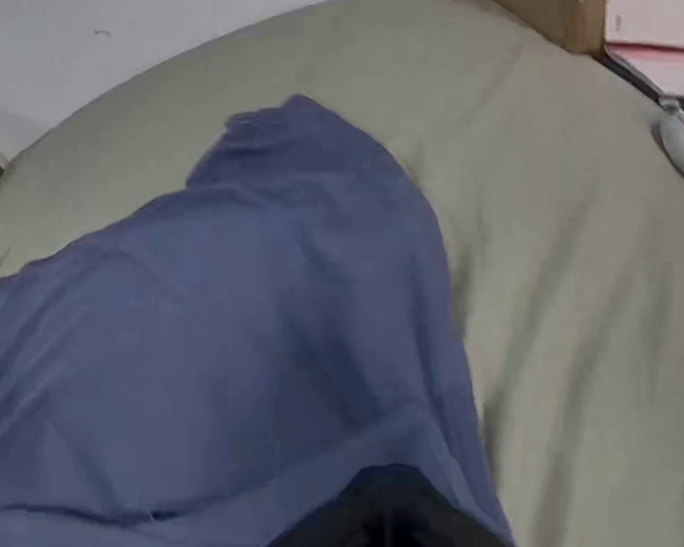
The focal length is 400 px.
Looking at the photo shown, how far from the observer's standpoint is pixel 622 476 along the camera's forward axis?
0.505ft

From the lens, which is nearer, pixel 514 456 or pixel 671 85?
pixel 514 456

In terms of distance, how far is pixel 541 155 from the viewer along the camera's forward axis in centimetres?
31.2

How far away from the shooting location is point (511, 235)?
26.7cm

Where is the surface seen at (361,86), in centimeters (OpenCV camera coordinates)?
(2.0, -23.4, 46.3)

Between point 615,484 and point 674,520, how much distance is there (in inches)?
1.71

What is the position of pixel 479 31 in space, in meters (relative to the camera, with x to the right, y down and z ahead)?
(0.199, -0.377, 0.515)

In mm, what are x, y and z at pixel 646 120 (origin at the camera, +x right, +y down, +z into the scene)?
(311, -170, 313)

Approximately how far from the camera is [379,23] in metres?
0.623

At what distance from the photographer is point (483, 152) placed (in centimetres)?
33.0

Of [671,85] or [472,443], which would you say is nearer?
[472,443]

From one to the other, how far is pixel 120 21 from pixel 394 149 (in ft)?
3.189

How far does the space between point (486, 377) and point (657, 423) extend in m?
0.106

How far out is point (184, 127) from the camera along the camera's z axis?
538 millimetres

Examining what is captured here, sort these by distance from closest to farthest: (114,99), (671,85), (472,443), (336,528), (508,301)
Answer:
(336,528), (472,443), (508,301), (671,85), (114,99)

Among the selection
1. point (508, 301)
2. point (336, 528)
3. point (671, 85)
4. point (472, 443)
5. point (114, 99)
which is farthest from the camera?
point (114, 99)

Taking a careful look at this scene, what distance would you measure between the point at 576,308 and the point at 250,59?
2.239 feet

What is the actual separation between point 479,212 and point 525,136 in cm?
11.5

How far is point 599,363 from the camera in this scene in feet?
0.641

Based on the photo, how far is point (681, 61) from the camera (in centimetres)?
36.3

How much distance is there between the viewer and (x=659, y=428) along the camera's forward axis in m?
0.160

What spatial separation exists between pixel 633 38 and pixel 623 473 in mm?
565

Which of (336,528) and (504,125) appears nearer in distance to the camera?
(336,528)
